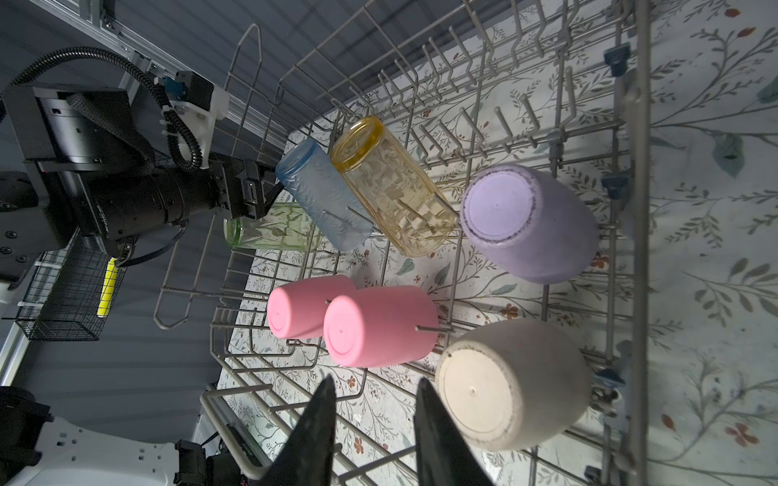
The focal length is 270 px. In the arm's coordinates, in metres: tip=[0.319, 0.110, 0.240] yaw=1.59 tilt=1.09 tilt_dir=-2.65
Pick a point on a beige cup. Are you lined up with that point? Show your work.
Beige cup: pixel (511, 383)
Where the gripper would land if lowered straight down: (378, 393)
Gap right in the picture ≈ 0.018 m
Gap up in the picture ≈ 0.003 m
Picture right, in the arm's axes = (cos(yaw), sin(yaw)) = (cos(1.59), sin(1.59)) = (-0.019, 1.000)
Picture up, in the arm's axes = (-sin(yaw), cos(yaw)) = (-1.000, -0.019)
Move = gap right × picture right + gap up × picture up = 0.018 × (-0.019, 1.000) + 0.003 × (-1.000, -0.019) = (-0.003, 0.018) m
New position = tip + move = (0.319, 0.110) + (-0.003, 0.018) = (0.316, 0.128) m
Distance to move = √((-0.003)² + 0.018²) = 0.018 m
Lined up (within 0.02 m)? 0.018 < 0.02, so yes
